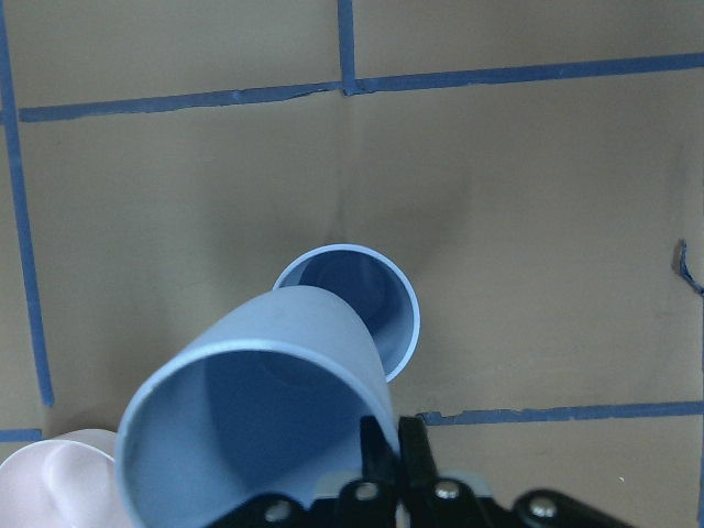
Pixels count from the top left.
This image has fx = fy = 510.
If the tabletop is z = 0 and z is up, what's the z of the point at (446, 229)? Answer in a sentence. Its height is 0.0 cm.
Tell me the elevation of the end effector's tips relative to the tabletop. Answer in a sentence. The tips are 20.3 cm up.
